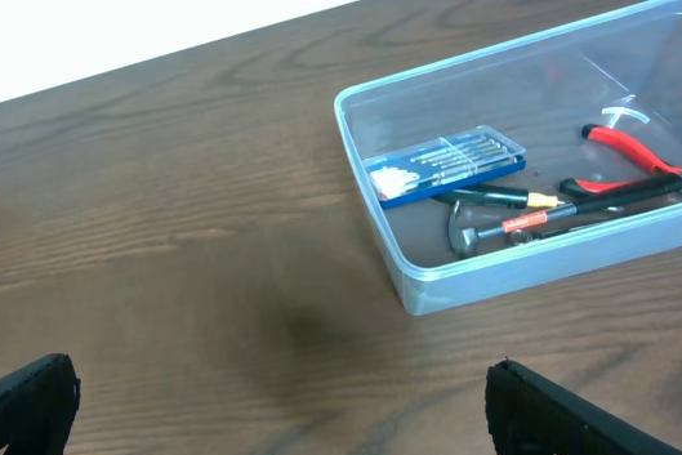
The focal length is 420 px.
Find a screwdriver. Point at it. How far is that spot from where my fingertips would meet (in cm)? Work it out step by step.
Where the fingertips would meet: pixel (278, 380), depth: about 9.5 cm
Screwdriver: pixel (487, 195), depth: about 36.4 cm
Ahead = object depth - fingertip depth = 36.4 - 9.5 = 26.9 cm
Right of the fingertips: about 18.0 cm
Down from the fingertips: about -6.6 cm
Total distance = sqrt(ahead^2 + right^2 + down^2) = sqrt(26.9^2 + 18.0^2 + (-6.6)^2) = 33.0 cm
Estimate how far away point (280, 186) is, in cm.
43.8
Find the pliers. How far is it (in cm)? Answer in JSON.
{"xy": [576, 187], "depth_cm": 35.6}
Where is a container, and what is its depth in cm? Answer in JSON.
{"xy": [596, 71], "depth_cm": 38.8}
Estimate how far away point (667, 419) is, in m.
0.269
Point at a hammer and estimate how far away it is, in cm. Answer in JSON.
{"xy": [638, 191], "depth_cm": 34.0}
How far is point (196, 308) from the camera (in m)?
0.380
